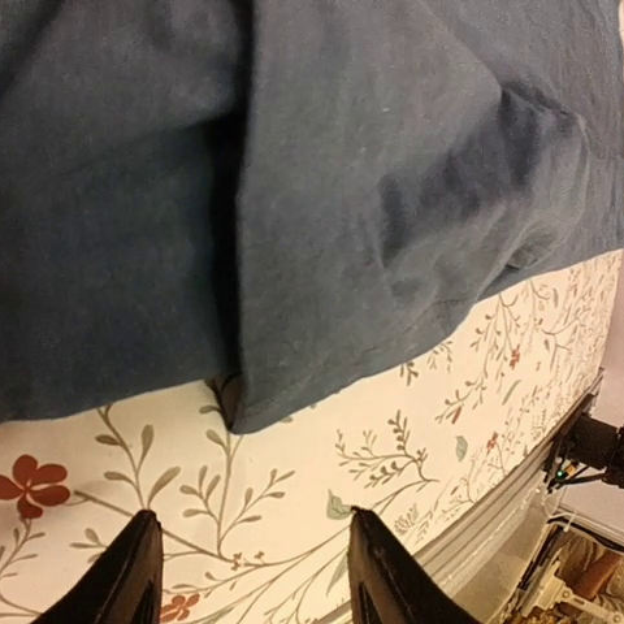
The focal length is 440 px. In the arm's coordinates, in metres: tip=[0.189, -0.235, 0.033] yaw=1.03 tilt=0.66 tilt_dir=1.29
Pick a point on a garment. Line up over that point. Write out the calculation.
Garment: pixel (109, 200)
Where the gripper would land: (188, 466)
Gap right in the image ≈ -0.016 m
Gap up in the image ≈ 0.073 m
Image right, in the arm's axes = (cos(yaw), sin(yaw)) = (cos(1.03), sin(1.03)) = (0.515, 0.857)
Image up, in the arm's axes = (-sin(yaw), cos(yaw)) = (-0.857, 0.515)
Move = gap right · image right + gap up · image up = -0.016 · (0.515, 0.857) + 0.073 · (-0.857, 0.515) = (-0.071, 0.024) m
Goal = tip + move = (0.189, -0.235) + (-0.071, 0.024) = (0.118, -0.211) m
Distance to move = √((-0.071)² + 0.024²) = 0.075 m
Already lined up (within 0.02 m)? 0.075 ≥ 0.02, so no
